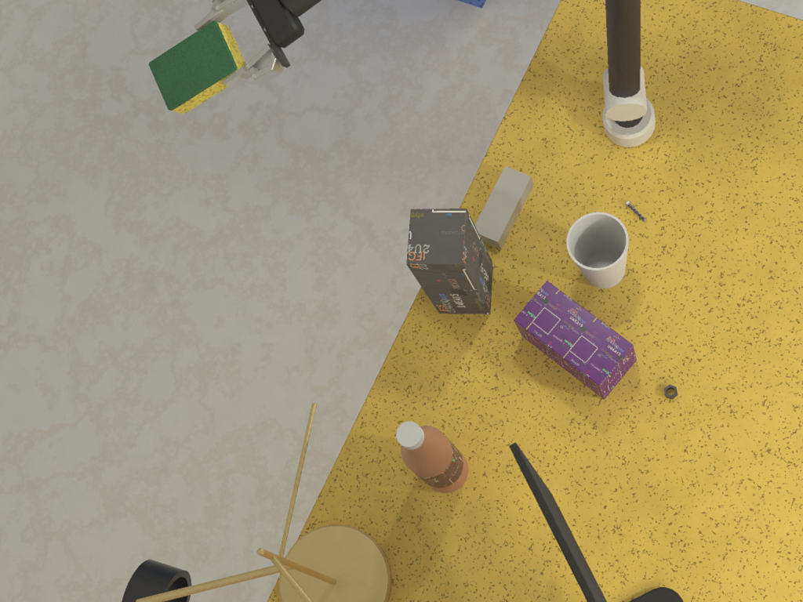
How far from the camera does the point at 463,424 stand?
184.3cm

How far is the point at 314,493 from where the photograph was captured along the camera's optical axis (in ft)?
8.55

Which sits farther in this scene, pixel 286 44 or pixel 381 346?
pixel 381 346

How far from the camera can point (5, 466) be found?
276.1 centimetres

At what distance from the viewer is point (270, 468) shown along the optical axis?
2.64 meters

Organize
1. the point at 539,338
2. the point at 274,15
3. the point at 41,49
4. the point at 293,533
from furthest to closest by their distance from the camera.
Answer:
the point at 41,49 > the point at 293,533 > the point at 539,338 > the point at 274,15

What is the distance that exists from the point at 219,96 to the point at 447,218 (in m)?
1.32

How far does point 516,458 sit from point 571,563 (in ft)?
0.38

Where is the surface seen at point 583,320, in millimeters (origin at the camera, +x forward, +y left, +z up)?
(1769, -230, -24)

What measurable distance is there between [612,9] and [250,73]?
1.427 ft

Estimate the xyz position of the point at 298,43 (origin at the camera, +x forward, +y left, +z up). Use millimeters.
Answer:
(2903, 215, 537)

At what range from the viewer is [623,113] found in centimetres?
181.6

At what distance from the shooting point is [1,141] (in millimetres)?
2991

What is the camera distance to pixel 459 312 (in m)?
1.88

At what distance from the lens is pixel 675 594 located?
1.71 metres

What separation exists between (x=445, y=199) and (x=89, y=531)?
3.087ft

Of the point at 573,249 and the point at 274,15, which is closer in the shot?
the point at 274,15

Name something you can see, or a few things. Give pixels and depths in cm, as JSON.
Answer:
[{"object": "bottle", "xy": [432, 457], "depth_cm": 167.0}]
